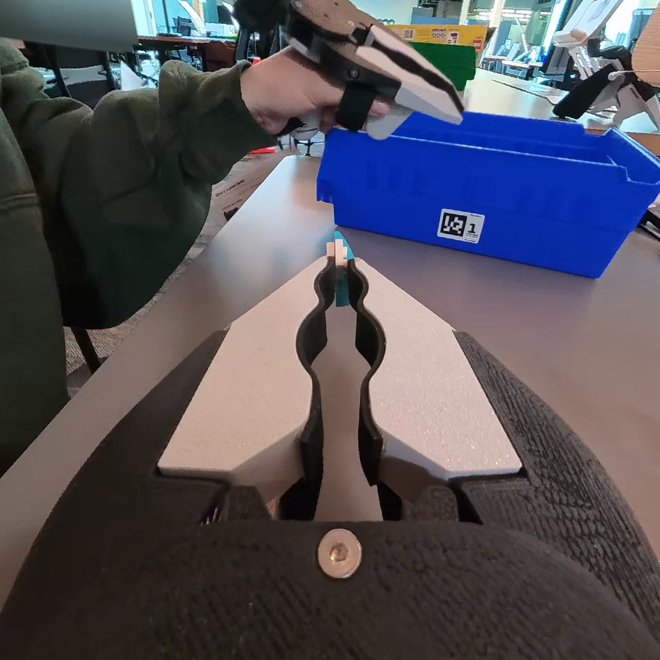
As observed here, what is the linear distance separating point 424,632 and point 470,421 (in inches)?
1.41

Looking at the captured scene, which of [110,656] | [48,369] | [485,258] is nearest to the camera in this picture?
[110,656]

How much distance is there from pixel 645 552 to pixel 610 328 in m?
0.283

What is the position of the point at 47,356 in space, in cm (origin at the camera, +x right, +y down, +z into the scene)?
(-19.3, 1.6, 26.7)

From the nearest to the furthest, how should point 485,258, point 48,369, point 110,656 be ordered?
1. point 110,656
2. point 48,369
3. point 485,258

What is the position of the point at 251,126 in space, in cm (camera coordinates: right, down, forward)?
(-7.2, -19.0, 33.2)

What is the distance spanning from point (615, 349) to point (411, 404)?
0.861 ft

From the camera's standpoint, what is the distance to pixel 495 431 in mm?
72

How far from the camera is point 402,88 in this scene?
263mm

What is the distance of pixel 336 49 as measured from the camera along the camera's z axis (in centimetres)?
24.6

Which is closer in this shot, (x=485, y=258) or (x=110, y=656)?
(x=110, y=656)

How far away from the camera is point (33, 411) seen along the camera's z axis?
257 millimetres

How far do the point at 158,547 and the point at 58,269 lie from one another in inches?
15.92

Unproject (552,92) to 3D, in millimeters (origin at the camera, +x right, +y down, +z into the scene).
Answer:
(684, -731, 1052)

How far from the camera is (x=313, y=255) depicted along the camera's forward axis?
354 millimetres

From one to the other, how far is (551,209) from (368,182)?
0.541 feet

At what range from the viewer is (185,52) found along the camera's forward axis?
166.43 inches

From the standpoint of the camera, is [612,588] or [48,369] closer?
[612,588]

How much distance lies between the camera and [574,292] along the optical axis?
1.043 feet

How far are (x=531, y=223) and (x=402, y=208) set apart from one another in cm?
11.8

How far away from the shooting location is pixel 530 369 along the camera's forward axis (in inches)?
9.59

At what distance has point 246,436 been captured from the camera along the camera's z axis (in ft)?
0.240
